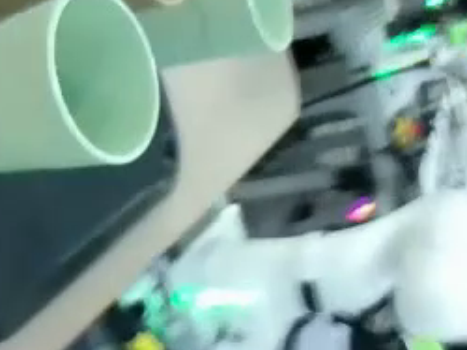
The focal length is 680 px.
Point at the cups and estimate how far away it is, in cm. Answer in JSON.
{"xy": [23, 94], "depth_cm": 29.3}
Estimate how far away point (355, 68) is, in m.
2.417
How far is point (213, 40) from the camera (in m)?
0.519
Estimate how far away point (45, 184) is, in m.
0.504
